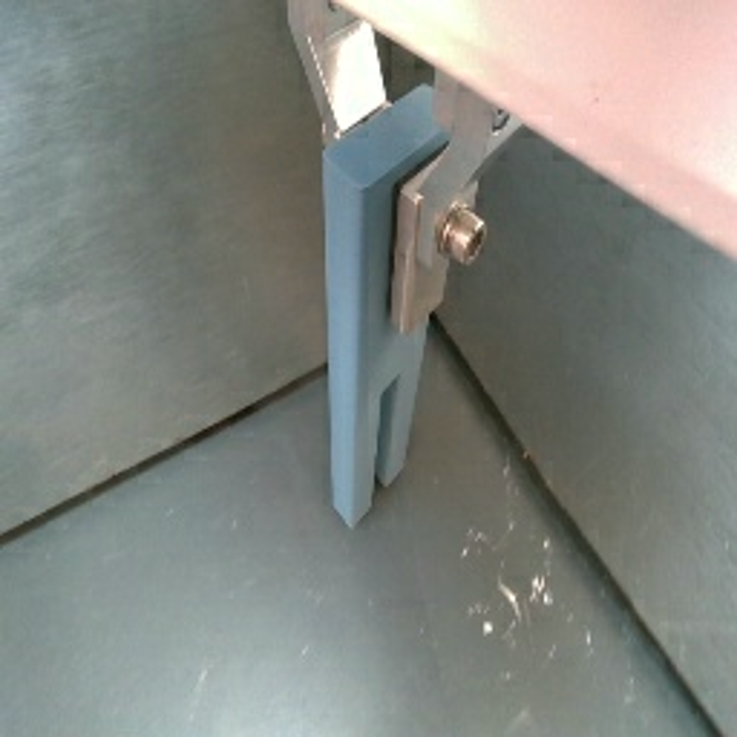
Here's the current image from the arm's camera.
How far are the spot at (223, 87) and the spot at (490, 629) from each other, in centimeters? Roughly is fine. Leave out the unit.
24
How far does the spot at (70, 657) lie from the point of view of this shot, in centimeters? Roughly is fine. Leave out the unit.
20
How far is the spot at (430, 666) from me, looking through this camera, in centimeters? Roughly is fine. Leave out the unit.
19
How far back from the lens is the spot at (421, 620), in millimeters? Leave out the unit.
204
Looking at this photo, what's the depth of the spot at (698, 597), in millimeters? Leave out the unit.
182
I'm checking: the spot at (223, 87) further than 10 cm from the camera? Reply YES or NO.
YES
